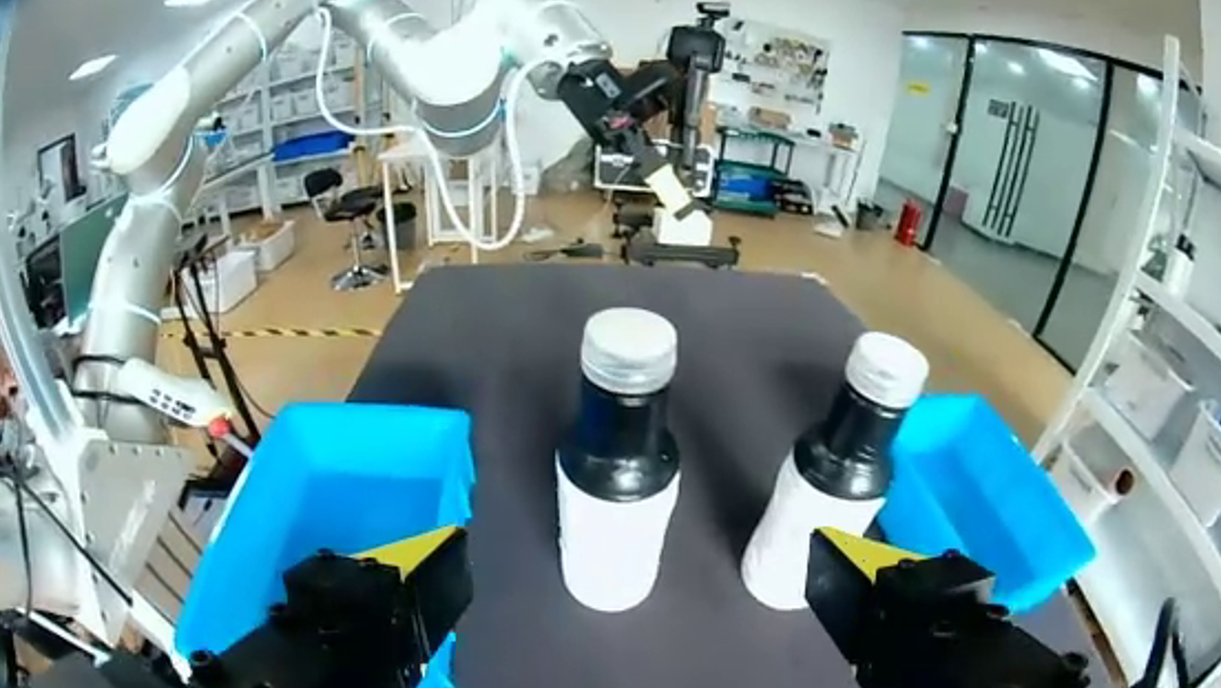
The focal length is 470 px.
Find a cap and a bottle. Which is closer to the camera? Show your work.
Cap: at (629, 341), depth ≈ 18.8 cm
Bottle: at (835, 474), depth ≈ 22.9 cm
Compare the depths: 18.8 < 22.9
Answer: cap
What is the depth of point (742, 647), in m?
0.268
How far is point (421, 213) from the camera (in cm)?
290.8
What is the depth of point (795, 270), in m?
2.902
